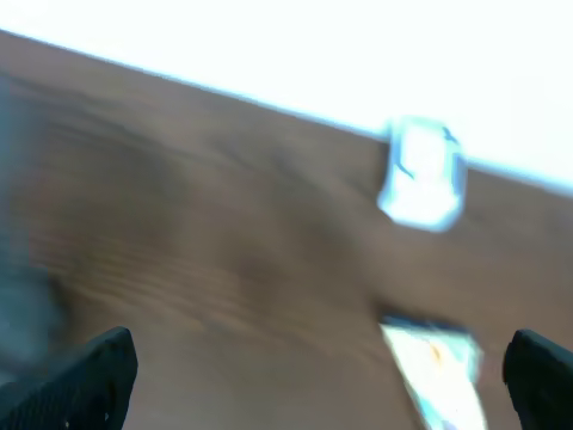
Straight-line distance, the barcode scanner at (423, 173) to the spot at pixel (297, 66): 222 millimetres.
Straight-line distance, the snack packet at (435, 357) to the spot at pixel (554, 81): 379 millimetres.
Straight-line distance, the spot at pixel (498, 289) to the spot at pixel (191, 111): 487 millimetres.
